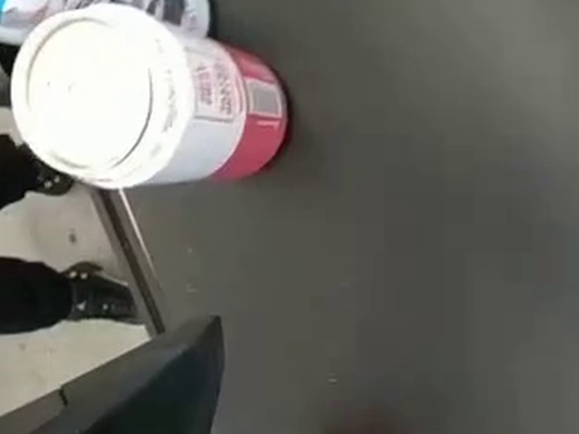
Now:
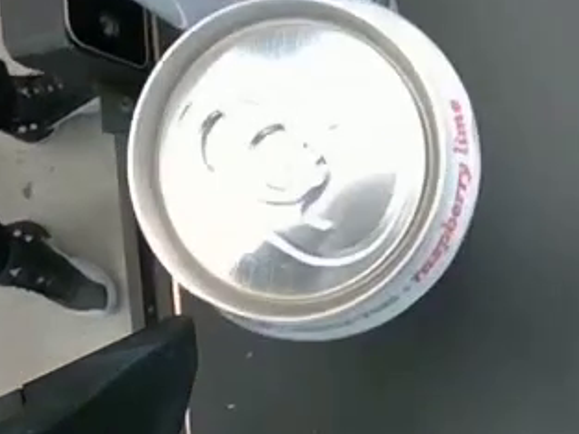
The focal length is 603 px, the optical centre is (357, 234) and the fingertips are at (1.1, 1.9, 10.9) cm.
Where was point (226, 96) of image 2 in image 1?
[54, 74]
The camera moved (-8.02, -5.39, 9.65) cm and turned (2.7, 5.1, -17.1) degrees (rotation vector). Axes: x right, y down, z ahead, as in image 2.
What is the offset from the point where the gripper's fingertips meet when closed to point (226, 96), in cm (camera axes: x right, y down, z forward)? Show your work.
Same point in image 1: (54, 74)
Lens distortion: small
Without the rotation = (54, 74) rotated by (-2.7, -5.1, 17.1) degrees = (49, 5)
Shift in x = 49 - 226 = -177 px
Pixels from centre = 49 - 357 = -308 px
Depth = (focal length * move right - pixels from centre * move ahead) / shift = (603 * (-8.02) - (-308) * 9.65) / (-177) = (-4836.06 - (-2972.2)) / (-177) = -1863.86 / (-177) = 10.5 cm
Right of the camera = (x - centre x) * depth / focal length = (226 - 357) * 10.5 / 603 = -2.3 cm
Down from the camera = (y - centre y) * depth / focal length = (96 - 234) * 10.5 / 603 = -2.4 cm
From the fingertips = (right, down, depth) - fingertips = (-2.3, -2.4, 10.5) - (1.1, 1.9, 10.9) = (-3.4, -4.3, -0.4) cm
Would closing now pinch that exact spot? no
